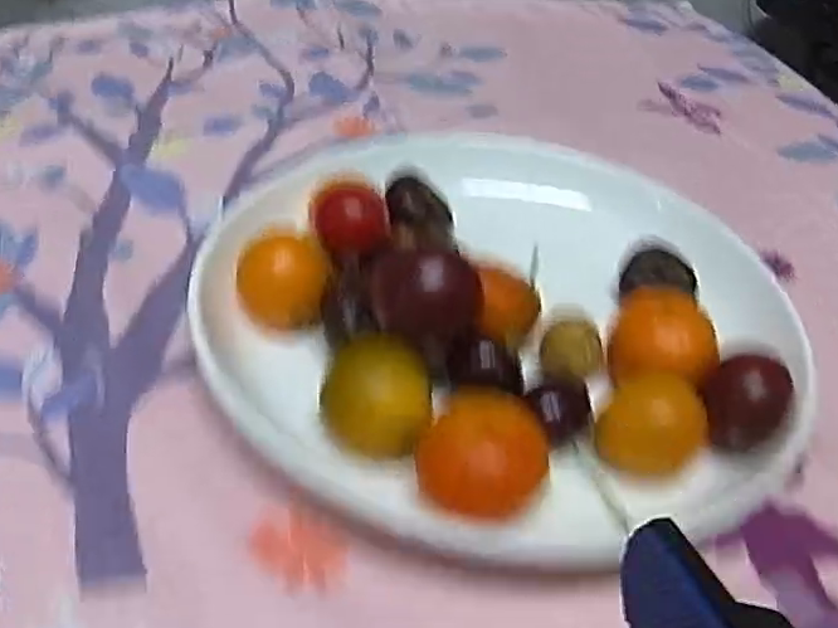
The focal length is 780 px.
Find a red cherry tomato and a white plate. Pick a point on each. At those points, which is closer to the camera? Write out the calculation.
Red cherry tomato: at (349, 217), depth ≈ 33.4 cm
White plate: at (516, 193), depth ≈ 38.9 cm
Comparison: 33.4 < 38.9
Answer: red cherry tomato
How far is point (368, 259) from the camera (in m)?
0.320
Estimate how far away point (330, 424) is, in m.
0.255
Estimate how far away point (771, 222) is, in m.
0.392
